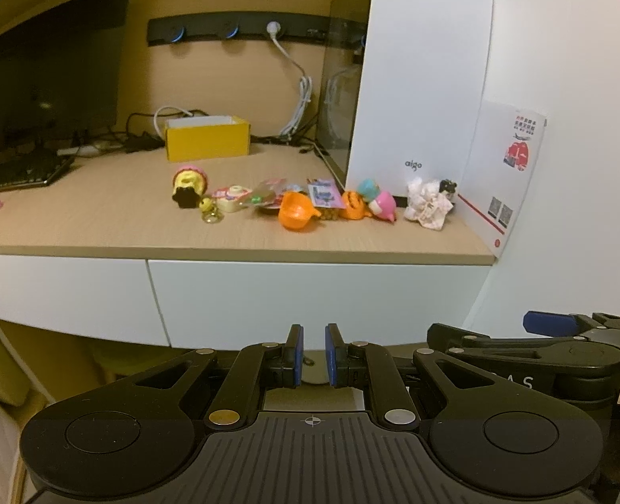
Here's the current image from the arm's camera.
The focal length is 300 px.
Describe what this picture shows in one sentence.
A black gripper faces a wooden desktop holding a yellow box, a row of small colorful toys and trinkets, and a tall white computer case, with a power strip on the wall behind.
What's the z-distance of the point at (x=297, y=213) from the camera, in cm? Leave out the unit.
35.5
Report the depth value at the leaning printed card at (x=510, y=175). (in cm) Leave out the unit.
32.9
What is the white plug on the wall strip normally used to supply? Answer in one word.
Electricity
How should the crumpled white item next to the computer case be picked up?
Pinch it gently from above, keeping clear of the case beside it.
